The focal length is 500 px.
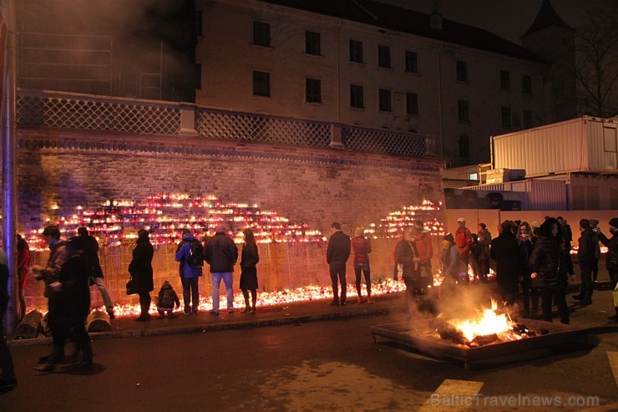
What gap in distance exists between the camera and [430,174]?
17.6m

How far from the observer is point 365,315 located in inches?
441

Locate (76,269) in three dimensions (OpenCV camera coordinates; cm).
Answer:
(-314, 86, 679)

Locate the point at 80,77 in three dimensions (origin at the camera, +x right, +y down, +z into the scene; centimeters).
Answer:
(-709, -399, 1559)

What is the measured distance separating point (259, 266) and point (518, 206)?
1525 centimetres

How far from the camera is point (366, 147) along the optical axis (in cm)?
1616

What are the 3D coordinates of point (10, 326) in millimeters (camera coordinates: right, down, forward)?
(-5169, 2082, 8703)

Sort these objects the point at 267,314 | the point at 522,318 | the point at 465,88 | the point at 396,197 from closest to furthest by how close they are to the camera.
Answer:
the point at 522,318, the point at 267,314, the point at 396,197, the point at 465,88

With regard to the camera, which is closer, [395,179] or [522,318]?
[522,318]

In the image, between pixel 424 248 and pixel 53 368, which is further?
pixel 424 248

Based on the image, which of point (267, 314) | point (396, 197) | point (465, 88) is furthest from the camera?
point (465, 88)

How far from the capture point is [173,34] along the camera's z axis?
1670 centimetres

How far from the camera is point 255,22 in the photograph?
31.0 m

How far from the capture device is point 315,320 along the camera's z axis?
1057 cm

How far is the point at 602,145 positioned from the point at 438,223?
1322cm

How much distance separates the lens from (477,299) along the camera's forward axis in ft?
34.3

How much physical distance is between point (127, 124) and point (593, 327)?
430 inches

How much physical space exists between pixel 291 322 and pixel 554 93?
142ft

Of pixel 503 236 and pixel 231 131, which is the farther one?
pixel 231 131

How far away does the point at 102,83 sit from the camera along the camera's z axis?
15.8 meters

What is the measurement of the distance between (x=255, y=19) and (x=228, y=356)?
27.1m

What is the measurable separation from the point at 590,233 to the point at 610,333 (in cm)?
381

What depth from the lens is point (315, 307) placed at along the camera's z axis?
11.8m
